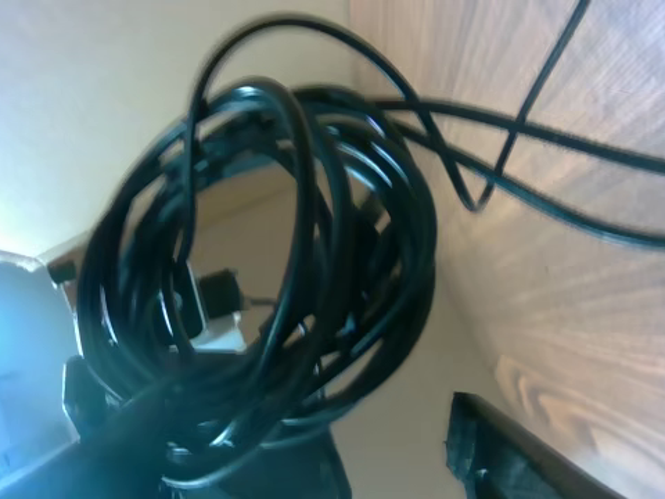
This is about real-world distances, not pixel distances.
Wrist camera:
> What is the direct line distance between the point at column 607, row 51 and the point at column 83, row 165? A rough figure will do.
About 741mm apart.
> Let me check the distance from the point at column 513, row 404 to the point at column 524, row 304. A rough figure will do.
The distance is about 360mm.
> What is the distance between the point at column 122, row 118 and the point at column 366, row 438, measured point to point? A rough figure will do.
Around 684mm.
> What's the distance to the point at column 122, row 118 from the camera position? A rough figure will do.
Roughly 657mm.
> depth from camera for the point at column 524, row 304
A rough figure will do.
Looks like 511mm.
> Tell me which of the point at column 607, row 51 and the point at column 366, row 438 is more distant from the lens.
the point at column 366, row 438
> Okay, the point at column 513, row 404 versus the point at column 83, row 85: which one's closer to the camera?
The point at column 83, row 85 is nearer.
